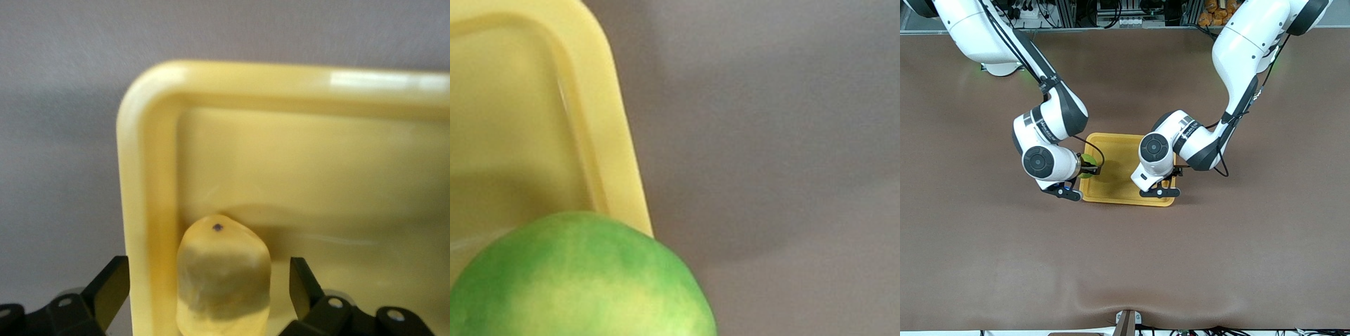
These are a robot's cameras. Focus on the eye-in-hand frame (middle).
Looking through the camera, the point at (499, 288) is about 13.1 cm away.
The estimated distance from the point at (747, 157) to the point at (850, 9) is 6.9 cm.
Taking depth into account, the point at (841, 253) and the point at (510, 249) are 17.3 cm apart.
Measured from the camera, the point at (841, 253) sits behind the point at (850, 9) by 5.1 cm.
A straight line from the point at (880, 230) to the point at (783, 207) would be 4.6 cm long.
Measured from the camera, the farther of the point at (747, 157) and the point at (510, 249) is the point at (747, 157).
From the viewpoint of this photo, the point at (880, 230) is 26.3 cm away.
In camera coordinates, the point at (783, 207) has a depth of 25.3 cm.
